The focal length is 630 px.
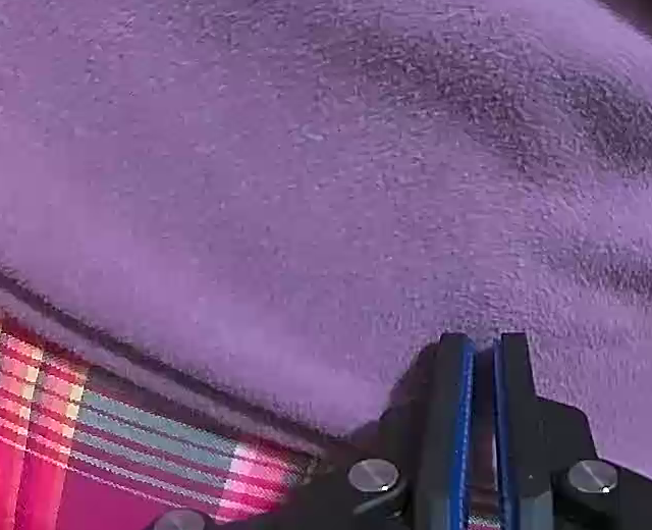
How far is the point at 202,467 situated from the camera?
122 mm

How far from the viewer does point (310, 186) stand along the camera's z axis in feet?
0.374

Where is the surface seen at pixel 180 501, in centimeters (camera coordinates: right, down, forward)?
(-3.2, 4.9, 12.3)

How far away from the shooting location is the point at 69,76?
110 mm

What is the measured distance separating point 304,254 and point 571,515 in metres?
0.065

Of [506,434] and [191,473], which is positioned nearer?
[506,434]

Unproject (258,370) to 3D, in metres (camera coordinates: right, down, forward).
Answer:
(-0.013, 0.019, 0.114)

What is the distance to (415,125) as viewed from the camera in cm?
11.3

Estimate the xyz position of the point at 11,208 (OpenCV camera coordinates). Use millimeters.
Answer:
(-60, -9, 108)

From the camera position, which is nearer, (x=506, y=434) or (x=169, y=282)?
(x=506, y=434)

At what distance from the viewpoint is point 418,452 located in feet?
0.289

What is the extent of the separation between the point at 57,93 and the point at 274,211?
48mm

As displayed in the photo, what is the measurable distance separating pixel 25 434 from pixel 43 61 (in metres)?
0.073

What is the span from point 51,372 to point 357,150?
2.96 inches

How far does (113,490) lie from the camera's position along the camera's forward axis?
122mm

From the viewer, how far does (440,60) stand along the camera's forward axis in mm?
109

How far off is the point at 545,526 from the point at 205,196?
0.079 meters

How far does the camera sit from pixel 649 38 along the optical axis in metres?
0.111

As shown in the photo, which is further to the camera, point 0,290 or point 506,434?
point 0,290

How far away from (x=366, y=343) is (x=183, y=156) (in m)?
0.048

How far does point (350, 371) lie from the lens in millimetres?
118
